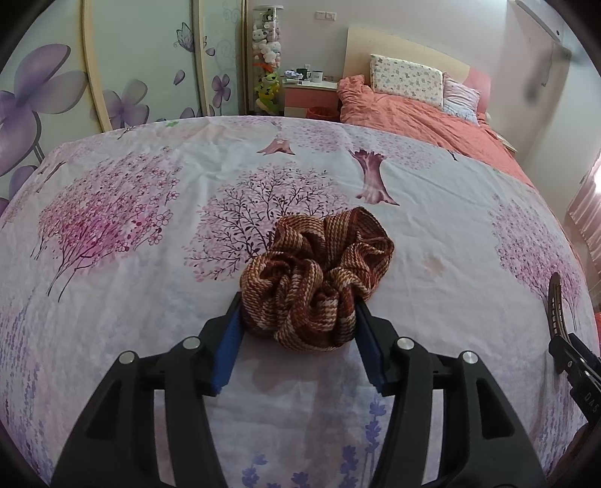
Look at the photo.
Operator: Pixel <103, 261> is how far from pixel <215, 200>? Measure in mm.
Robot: 110 mm.
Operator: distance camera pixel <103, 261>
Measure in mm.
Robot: 133 mm.
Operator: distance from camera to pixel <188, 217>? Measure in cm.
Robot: 16.6 cm.
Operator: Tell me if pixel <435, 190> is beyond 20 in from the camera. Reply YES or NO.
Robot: NO.
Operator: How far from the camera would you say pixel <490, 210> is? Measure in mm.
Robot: 207 mm.
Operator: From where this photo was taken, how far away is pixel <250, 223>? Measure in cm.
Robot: 16.5 cm.
